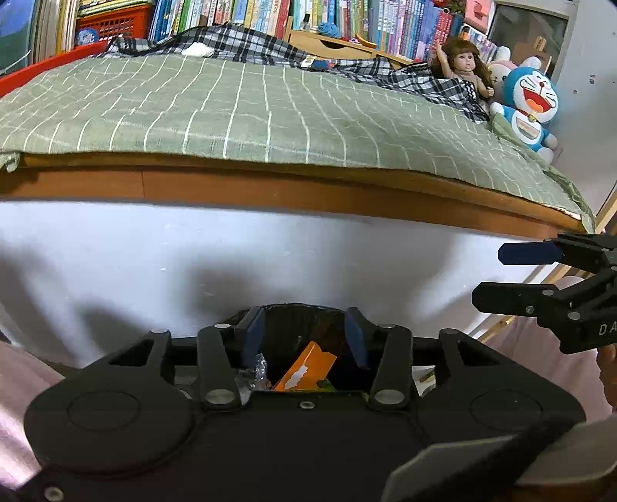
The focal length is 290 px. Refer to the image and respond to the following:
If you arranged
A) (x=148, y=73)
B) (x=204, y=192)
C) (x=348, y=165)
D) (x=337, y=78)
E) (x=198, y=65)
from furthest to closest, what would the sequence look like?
1. (x=337, y=78)
2. (x=198, y=65)
3. (x=148, y=73)
4. (x=204, y=192)
5. (x=348, y=165)

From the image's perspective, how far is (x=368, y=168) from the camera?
230 millimetres

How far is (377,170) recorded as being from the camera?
0.23 m

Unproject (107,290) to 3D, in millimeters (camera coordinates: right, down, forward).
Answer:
(-283, 67, 338)

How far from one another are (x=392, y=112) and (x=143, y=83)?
13.18 inches

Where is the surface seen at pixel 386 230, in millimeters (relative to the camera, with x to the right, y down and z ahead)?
(95, -15, 334)

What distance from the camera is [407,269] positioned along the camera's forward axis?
398 mm

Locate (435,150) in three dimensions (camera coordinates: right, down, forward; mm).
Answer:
(134, -95, 267)

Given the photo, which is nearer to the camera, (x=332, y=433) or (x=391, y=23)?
(x=332, y=433)

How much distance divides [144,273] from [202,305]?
0.317ft

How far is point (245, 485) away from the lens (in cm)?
3.5

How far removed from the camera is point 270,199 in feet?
0.87

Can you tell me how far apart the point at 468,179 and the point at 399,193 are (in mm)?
75

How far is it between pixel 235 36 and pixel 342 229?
60.5 centimetres

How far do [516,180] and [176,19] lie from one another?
81.9 cm

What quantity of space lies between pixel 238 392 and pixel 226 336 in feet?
0.11

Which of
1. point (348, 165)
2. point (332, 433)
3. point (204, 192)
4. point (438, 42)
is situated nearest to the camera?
point (332, 433)

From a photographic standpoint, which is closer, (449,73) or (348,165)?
(348,165)

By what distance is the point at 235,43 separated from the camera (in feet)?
1.94

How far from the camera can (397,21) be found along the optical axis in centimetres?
62.9

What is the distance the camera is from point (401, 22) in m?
0.64

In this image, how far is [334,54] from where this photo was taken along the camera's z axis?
662 mm

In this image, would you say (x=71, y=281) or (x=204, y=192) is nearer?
(x=204, y=192)
